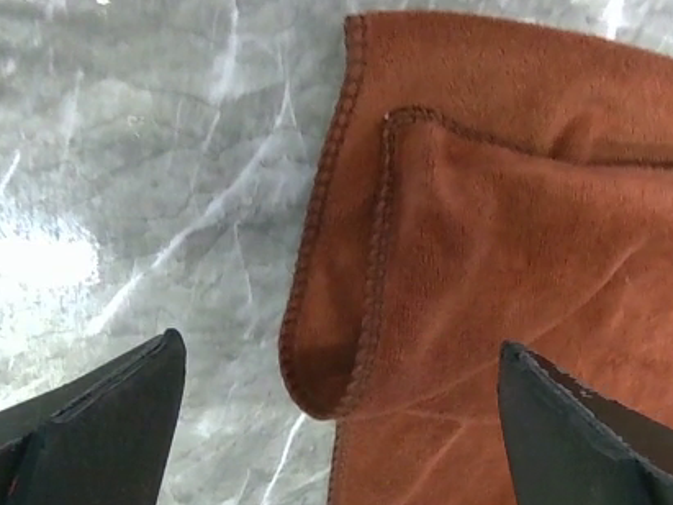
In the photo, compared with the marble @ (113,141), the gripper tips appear lower.
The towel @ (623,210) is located 104 mm from the end effector's fingertips.
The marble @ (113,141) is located 91 mm from the end effector's fingertips.
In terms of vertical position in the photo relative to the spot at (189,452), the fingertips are further up.
